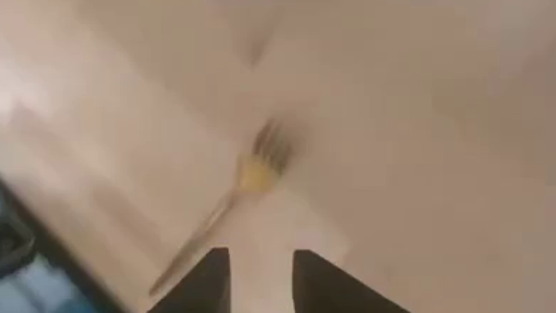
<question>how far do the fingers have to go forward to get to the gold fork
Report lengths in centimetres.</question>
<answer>around 14.9 cm</answer>
